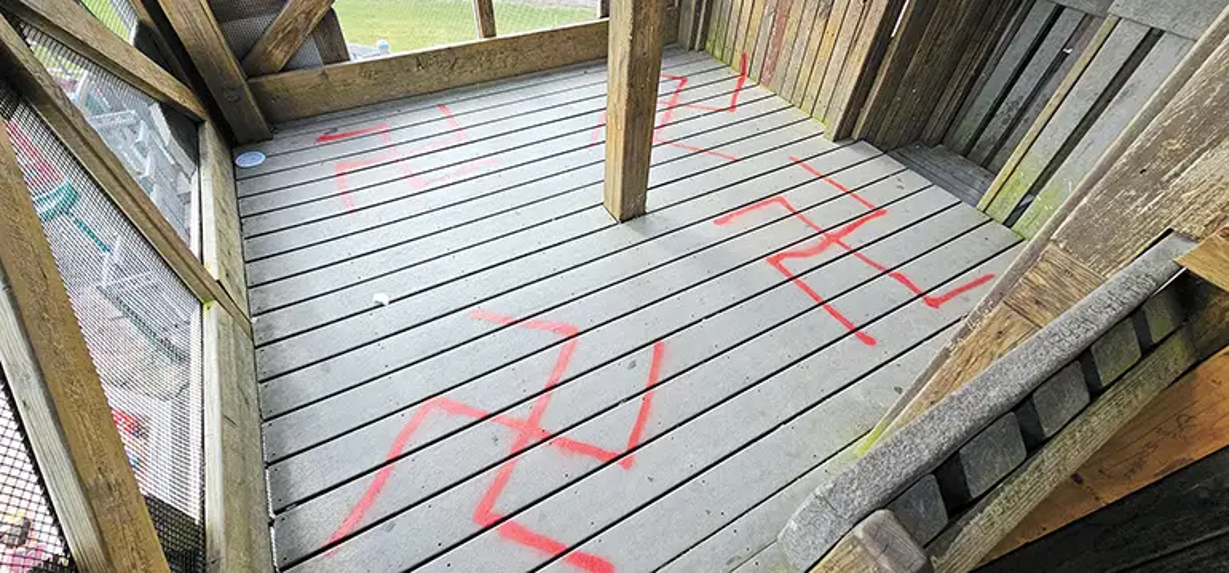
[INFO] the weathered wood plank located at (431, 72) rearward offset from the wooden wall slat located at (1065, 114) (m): 0.6
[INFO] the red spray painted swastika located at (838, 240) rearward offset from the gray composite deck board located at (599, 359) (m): 0.3
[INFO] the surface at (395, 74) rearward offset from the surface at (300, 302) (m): 0.6
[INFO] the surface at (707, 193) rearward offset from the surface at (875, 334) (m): 0.4
